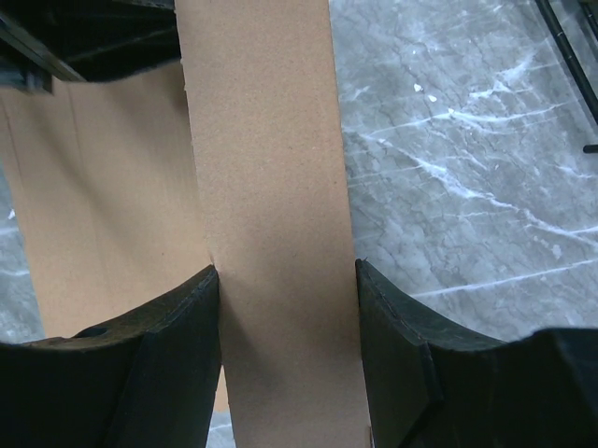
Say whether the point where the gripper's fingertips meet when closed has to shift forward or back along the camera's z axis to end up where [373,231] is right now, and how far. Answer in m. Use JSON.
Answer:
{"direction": "forward", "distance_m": 0.077}

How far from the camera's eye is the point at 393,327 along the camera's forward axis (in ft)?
0.271

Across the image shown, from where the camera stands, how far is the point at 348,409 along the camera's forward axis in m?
0.133

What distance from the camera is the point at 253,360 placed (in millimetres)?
127

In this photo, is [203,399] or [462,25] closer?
[203,399]

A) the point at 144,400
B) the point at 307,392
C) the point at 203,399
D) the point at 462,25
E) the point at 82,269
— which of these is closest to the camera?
the point at 144,400

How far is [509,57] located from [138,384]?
23.6 centimetres

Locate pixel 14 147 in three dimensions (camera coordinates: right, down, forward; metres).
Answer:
(-0.180, -0.046, 0.225)

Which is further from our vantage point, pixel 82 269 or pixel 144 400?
pixel 82 269

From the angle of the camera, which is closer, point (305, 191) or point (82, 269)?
point (305, 191)

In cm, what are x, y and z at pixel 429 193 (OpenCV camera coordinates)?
(7.4, -1.7, 22.1)

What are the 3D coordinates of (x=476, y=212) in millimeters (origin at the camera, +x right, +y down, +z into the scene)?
(104, -6, 222)

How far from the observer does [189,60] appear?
0.112m

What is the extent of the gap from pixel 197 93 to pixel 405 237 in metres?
0.155

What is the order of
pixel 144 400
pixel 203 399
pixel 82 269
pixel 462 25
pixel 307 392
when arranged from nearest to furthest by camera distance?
pixel 144 400 → pixel 203 399 → pixel 307 392 → pixel 462 25 → pixel 82 269

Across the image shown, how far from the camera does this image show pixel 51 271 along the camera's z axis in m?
0.237

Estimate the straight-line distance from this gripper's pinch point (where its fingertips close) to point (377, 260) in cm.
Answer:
9.4

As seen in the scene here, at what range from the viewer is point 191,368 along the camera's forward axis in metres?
0.096

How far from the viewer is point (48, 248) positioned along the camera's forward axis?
0.234m

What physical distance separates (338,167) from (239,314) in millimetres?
59

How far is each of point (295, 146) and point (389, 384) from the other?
7.4cm

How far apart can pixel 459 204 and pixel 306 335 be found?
0.141m

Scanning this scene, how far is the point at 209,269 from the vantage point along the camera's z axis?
0.411 feet

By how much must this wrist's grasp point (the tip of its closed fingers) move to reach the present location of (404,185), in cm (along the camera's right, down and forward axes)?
(6.4, -4.0, 7.1)

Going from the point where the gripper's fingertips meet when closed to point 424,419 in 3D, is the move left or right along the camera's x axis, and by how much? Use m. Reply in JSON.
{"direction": "right", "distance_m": 0.027}

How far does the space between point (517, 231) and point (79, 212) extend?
0.271 meters

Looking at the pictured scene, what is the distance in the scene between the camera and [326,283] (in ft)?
0.414
